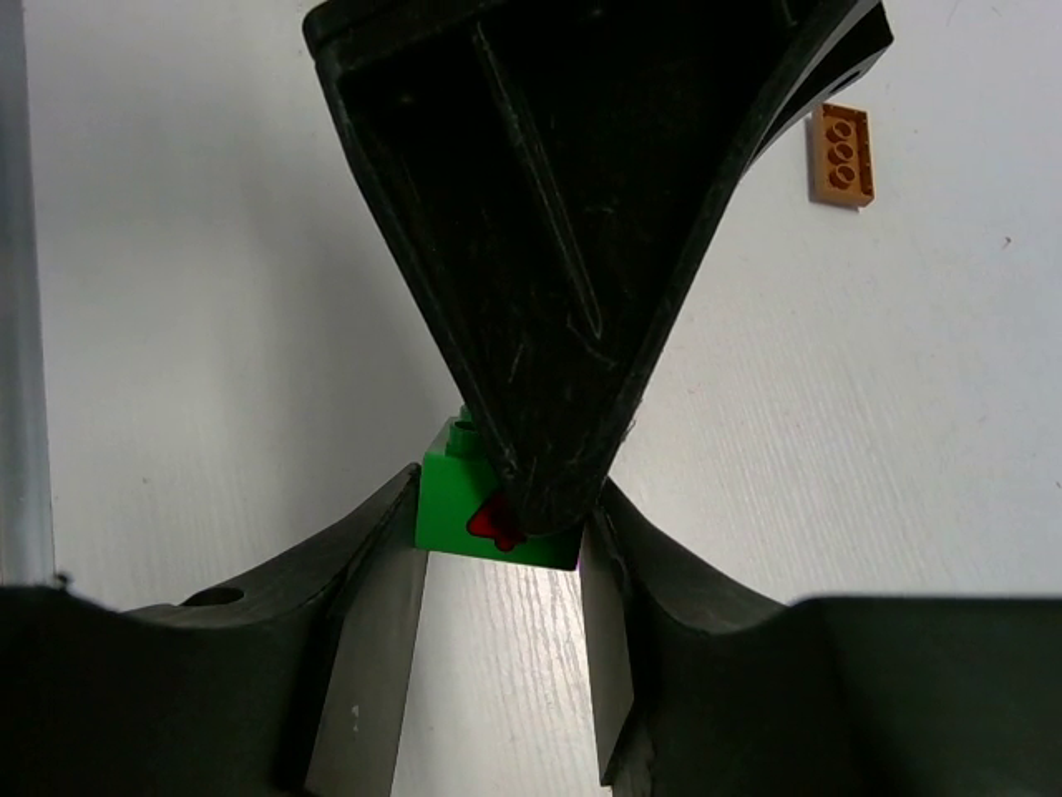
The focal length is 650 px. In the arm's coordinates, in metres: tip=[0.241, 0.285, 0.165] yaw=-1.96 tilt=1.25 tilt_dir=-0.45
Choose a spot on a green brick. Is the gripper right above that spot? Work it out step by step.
Green brick: at (457, 498)
Going straight down, the gripper lands at: (504, 480)
Error right in the picture ≈ -0.012 m
Error up in the picture ≈ -0.010 m
Picture right, in the arm's axes = (cos(yaw), sin(yaw)) = (cos(-1.96), sin(-1.96)) = (-0.379, -0.925)
Picture up, in the arm's axes = (-sin(yaw), cos(yaw)) = (0.925, -0.379)
Move = error right · picture right + error up · picture up = -0.012 · (-0.379, -0.925) + (-0.010) · (0.925, -0.379) = (-0.005, 0.015) m
Goal = tip + move = (0.241, 0.285) + (-0.005, 0.015) = (0.236, 0.300) m
Distance to move = √((-0.005)² + 0.015²) = 0.016 m
Lined up (within 0.02 m)? 0.016 < 0.02, so yes
